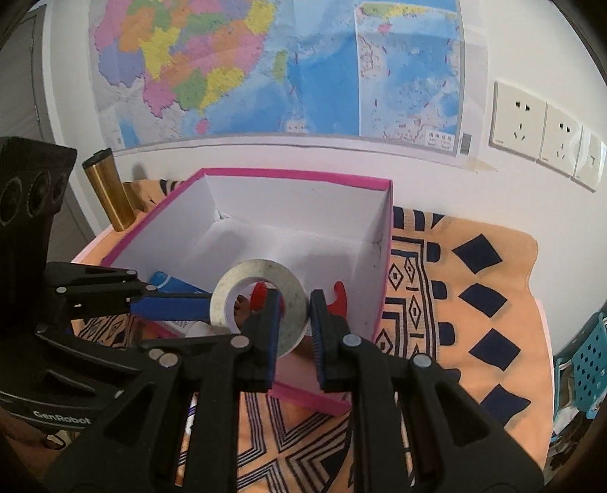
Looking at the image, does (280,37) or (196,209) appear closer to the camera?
(280,37)

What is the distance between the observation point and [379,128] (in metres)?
0.259

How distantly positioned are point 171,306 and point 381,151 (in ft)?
0.945

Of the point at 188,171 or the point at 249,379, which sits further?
the point at 188,171

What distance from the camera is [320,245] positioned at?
334mm

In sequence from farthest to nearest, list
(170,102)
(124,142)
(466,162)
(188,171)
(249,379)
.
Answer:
(124,142) → (188,171) → (170,102) → (466,162) → (249,379)

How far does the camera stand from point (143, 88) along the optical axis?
0.352m

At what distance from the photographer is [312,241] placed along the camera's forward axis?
0.342 metres

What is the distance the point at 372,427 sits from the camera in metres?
0.041

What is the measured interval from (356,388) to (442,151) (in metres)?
0.289

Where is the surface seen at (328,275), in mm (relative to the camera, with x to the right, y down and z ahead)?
(43, 47, 293)

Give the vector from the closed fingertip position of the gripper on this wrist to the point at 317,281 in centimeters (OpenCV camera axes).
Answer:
(2.8, 1.8, 15.9)

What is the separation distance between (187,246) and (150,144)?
31.1 cm

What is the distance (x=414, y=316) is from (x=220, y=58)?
0.449 metres

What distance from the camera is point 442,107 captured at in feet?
0.667

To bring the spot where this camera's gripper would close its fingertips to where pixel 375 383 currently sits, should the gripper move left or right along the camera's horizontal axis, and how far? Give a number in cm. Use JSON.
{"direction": "right", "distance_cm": 2.3}

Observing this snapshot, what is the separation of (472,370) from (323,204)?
0.282m

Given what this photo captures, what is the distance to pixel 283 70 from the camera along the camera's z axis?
0.837 feet

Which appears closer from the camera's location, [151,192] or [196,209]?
[196,209]

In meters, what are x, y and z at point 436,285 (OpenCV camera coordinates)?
(0.188, 0.063, 0.263)

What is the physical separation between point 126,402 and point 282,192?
0.998 ft

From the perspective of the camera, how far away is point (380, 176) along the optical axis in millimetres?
299

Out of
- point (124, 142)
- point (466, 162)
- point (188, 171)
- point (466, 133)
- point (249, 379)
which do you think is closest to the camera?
point (249, 379)

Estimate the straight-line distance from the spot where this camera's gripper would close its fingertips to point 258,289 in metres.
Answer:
0.130

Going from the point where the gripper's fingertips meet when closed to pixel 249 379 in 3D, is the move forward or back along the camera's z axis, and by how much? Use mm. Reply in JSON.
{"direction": "back", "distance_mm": 65}

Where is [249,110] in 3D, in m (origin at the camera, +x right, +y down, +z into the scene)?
(-0.069, -0.194, 0.313)

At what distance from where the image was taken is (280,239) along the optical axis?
0.354m
